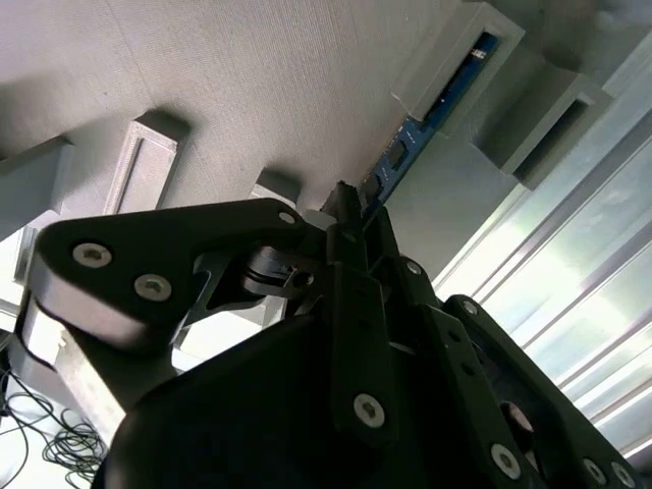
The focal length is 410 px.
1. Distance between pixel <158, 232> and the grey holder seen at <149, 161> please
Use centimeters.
approximately 7.0 cm
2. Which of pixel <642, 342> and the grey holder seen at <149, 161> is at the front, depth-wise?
the grey holder seen at <149, 161>
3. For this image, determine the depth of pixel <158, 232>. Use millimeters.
approximately 88 mm
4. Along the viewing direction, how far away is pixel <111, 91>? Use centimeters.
approximately 14.3 cm
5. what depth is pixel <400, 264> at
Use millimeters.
approximately 123 mm
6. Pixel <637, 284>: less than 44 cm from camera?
yes
